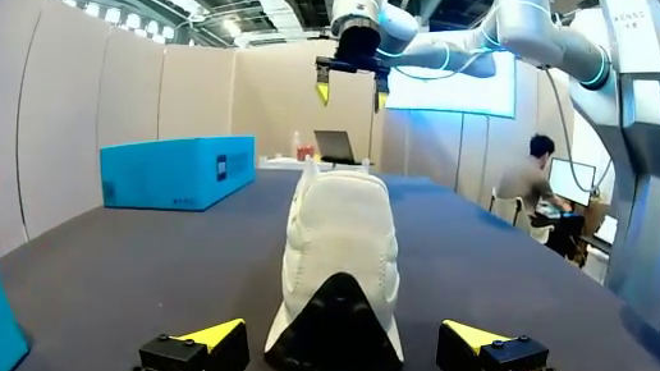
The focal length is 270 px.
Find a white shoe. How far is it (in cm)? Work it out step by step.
Pixel: (340, 247)
Opposite edges: (336, 332), (348, 172)
Size in pixels = √((348 − 336)² + (332 − 172)²) = 160 px
True size ≈ 7.9 cm
Distance = focal length × true size ÷ size in pixels = 270 × 7.9 ÷ 160 = 13.3 cm
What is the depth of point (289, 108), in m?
2.383
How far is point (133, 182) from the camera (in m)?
0.439
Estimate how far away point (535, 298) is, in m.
0.239
